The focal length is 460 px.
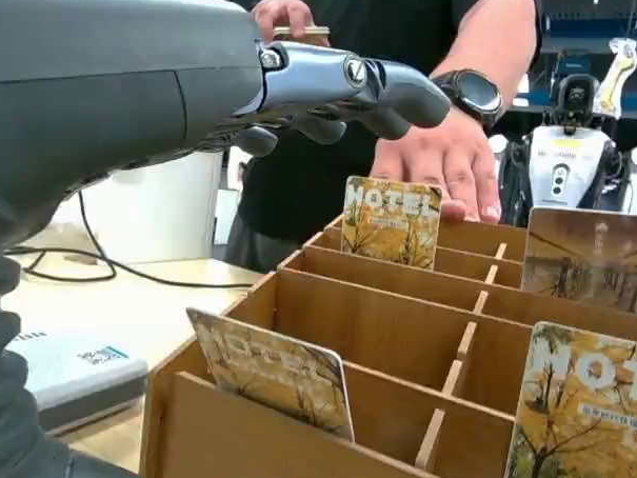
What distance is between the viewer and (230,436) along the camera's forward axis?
144 mm

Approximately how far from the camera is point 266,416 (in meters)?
0.138

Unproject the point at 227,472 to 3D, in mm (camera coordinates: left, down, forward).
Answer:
(29, 75, 146)

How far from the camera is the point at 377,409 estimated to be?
5.89 inches

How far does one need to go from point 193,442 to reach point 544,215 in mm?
157

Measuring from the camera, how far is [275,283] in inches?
8.73

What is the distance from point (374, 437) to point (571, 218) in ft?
0.373

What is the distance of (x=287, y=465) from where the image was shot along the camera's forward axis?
135 mm

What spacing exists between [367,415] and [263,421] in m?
0.036

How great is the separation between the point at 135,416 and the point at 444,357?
17.6 centimetres

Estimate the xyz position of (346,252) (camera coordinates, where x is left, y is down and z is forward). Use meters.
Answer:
(-0.015, 0.007, 0.248)

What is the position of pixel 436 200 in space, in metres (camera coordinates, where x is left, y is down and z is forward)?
(-0.058, -0.019, 0.223)

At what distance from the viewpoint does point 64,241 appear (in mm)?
618

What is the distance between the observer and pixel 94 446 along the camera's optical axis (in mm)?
224

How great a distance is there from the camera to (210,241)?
77.3cm

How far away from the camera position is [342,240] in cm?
24.8
